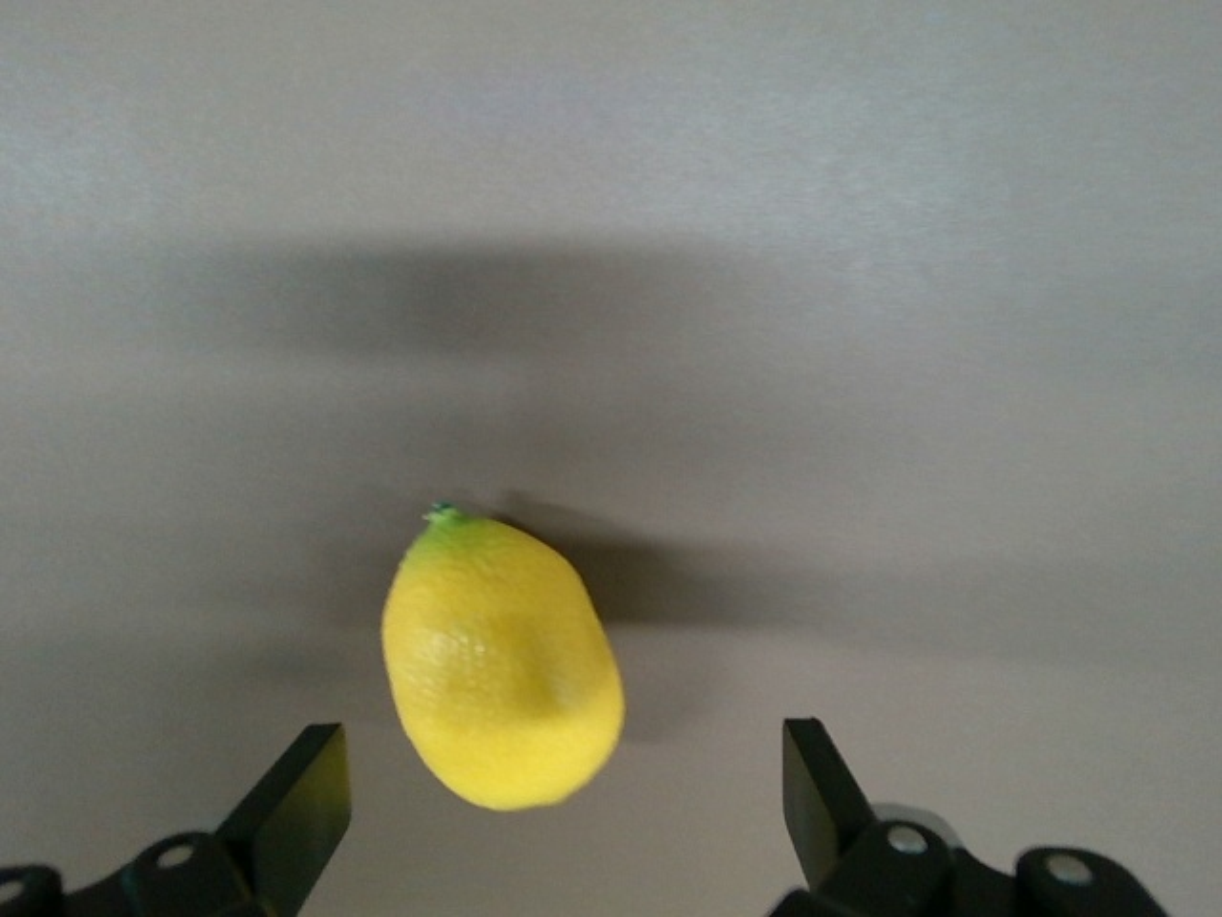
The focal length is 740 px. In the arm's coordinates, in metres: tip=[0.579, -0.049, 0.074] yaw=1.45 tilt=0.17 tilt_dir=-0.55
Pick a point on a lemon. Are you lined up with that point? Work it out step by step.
Lemon: pixel (506, 688)
Spot straight below the gripper: (588, 622)
Error right in the image ≈ -0.019 m
Error up in the image ≈ -0.007 m
Image right, in the arm's axes = (cos(yaw), sin(yaw)) = (cos(1.45), sin(1.45)) = (0.121, 0.993)
Image up, in the arm's axes = (-sin(yaw), cos(yaw)) = (-0.993, 0.121)
Move = error right × image right + error up × image up = -0.019 × (0.121, 0.993) + (-0.007) × (-0.993, 0.121) = (0.005, -0.020) m
New position = tip + move = (0.579, -0.049) + (0.005, -0.020) = (0.584, -0.069) m
Length of the move = √(0.005² + (-0.020)²) = 0.021 m
Lined up (within 0.02 m)? 0.021 ≥ 0.02, so no
